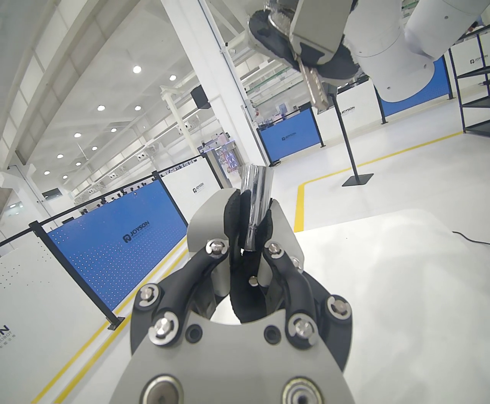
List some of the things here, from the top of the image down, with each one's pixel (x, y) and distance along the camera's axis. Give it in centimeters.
white partition panel: [358, 106], 415.6 cm
blue partition panel: [298, 132], 483.6 cm
black metal stand: [356, 179], 217.7 cm
white partition panel: [190, 186], 331.1 cm
blue partition panel: [113, 246], 193.6 cm

